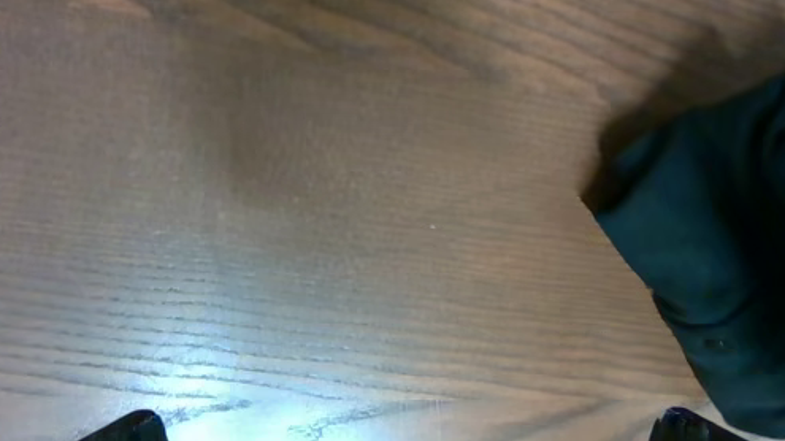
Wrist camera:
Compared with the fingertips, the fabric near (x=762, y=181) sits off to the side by twenty centimetres right.
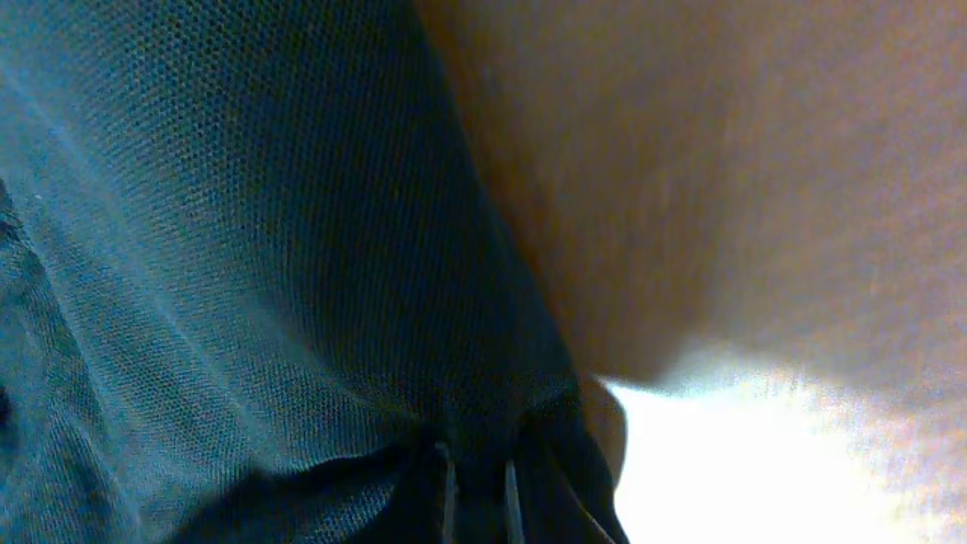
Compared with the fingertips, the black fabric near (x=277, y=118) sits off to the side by three centimetres left.
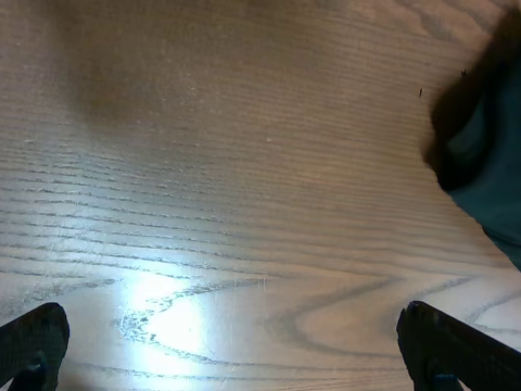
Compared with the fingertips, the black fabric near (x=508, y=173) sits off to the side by nineteen centimetres right.
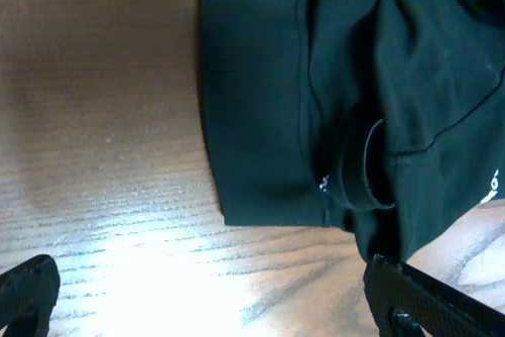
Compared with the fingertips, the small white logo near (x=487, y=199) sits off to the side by twenty-one centimetres right.
